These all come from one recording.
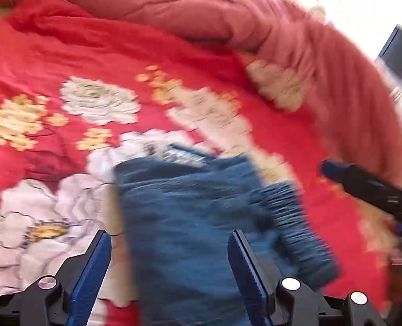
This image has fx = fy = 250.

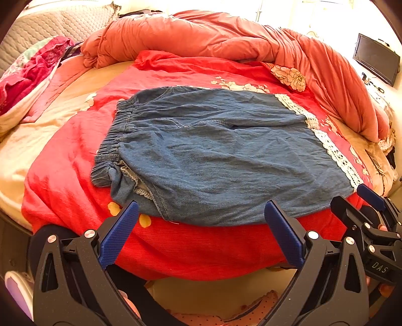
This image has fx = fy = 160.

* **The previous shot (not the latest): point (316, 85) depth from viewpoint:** 64.6 centimetres.
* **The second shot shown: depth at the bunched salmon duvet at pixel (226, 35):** 52.2 centimetres.
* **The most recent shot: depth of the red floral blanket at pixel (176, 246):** 15.2 centimetres.
